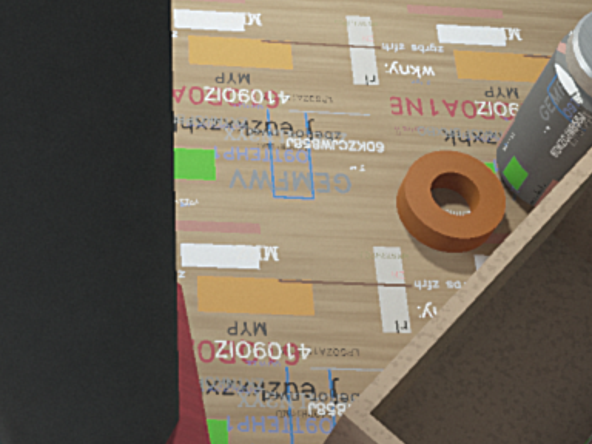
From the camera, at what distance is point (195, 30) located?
83.0cm

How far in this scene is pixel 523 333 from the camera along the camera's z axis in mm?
755

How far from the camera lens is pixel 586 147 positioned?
743 mm

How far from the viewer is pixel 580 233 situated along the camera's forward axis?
2.559ft

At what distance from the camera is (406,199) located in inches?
30.31

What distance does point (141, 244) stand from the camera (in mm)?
327

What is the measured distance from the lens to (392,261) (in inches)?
30.15

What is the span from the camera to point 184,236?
0.74 metres

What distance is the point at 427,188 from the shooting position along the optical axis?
776 millimetres
